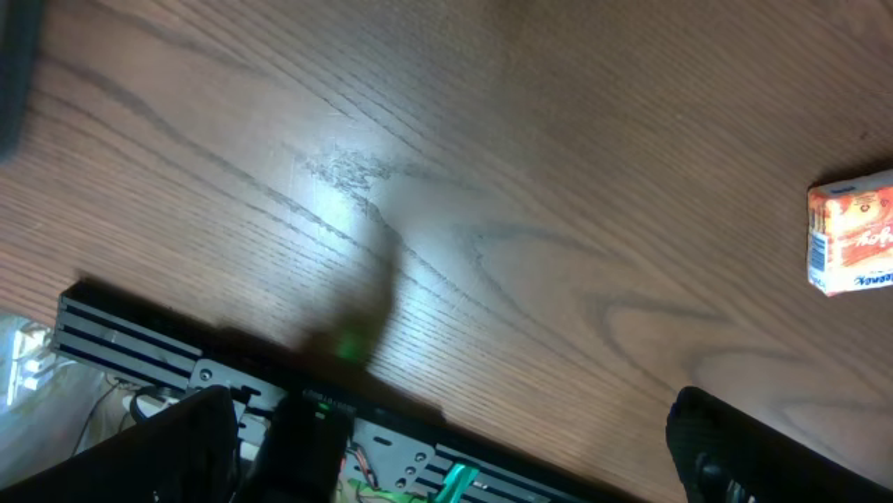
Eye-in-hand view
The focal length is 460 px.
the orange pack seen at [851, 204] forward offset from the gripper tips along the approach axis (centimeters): 19
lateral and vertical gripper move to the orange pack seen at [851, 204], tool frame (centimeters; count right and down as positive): (25, 2)
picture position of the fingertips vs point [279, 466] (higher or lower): higher
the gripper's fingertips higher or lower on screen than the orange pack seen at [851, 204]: lower
